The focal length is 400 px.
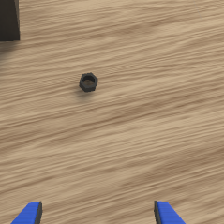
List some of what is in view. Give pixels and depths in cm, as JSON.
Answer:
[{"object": "nut", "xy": [90, 78], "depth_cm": 23.2}]

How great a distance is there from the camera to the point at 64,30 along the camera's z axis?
248 mm

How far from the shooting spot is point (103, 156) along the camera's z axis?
0.214 metres

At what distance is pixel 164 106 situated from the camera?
231 mm

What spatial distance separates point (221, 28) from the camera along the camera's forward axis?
262mm

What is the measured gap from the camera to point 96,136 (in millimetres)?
218

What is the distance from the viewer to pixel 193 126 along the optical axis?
8.96 inches
